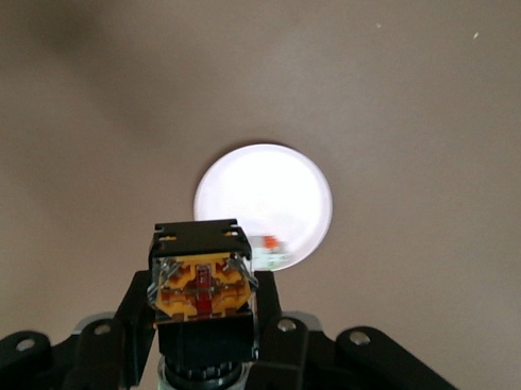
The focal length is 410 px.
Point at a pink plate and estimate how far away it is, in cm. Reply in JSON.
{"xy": [259, 188], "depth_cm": 57.0}
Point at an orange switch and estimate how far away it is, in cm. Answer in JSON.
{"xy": [203, 281], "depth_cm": 13.5}
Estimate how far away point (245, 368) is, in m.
0.144
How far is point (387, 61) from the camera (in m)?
0.539
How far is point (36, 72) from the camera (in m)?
0.543
